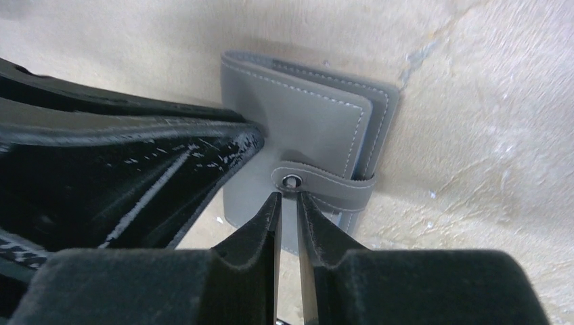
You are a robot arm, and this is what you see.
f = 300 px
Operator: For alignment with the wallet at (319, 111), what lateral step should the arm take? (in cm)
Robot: 1.3 cm to the right
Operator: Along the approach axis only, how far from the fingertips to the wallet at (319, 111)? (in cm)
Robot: 1.4 cm
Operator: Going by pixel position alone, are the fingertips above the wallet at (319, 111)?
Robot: no
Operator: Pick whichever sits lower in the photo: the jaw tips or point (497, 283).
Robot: point (497, 283)
